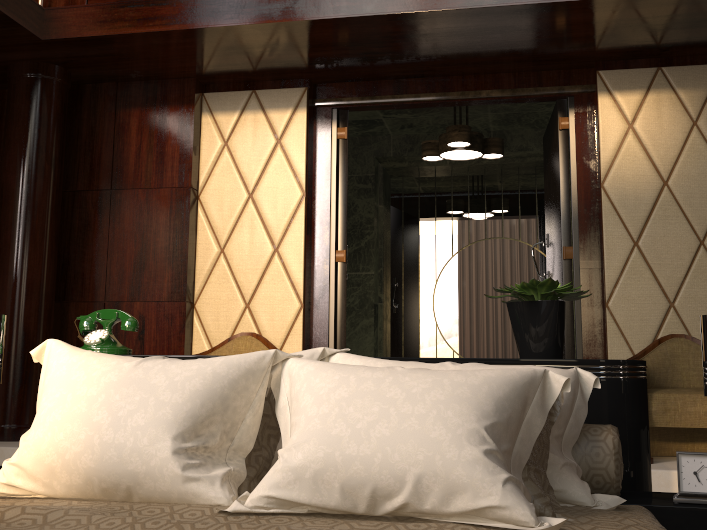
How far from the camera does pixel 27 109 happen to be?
4496 millimetres

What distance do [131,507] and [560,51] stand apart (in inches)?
137

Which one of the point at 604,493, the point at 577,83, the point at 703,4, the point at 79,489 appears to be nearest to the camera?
the point at 79,489

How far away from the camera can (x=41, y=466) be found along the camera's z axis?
1.57 metres

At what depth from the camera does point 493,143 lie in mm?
5422

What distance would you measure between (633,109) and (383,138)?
2.22 m

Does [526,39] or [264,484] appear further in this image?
[526,39]

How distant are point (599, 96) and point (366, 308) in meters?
2.35

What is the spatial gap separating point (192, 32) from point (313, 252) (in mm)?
1320

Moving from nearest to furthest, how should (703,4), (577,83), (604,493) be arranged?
1. (604,493)
2. (703,4)
3. (577,83)

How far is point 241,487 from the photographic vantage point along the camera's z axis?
5.41 ft

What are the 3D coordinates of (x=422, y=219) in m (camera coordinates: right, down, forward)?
(0.50, -0.33, 6.47)

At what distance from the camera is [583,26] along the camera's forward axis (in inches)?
159

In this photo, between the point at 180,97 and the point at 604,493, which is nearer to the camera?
the point at 604,493

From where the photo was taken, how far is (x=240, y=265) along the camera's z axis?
467 centimetres

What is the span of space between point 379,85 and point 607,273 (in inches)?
61.3

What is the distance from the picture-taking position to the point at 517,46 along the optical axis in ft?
14.1

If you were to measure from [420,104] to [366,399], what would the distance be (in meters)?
3.44

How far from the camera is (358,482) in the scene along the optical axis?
1.44 meters

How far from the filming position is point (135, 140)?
4.77 metres

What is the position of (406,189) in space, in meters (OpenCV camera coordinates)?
(0.39, -0.56, 6.52)

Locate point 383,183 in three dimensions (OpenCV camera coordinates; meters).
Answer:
(0.22, -0.59, 6.38)

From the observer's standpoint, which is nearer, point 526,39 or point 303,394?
point 303,394
